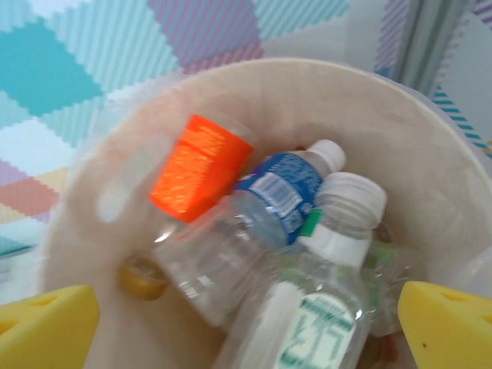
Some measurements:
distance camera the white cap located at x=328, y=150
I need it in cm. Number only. 23.8
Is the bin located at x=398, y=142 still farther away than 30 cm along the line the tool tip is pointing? nope
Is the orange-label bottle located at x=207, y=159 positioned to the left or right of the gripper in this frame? left
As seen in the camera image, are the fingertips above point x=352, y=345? yep
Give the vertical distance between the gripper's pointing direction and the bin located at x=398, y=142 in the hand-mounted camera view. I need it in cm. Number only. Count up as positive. 0.8
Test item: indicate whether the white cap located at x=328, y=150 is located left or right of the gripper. right
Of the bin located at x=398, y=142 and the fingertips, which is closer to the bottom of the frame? the fingertips
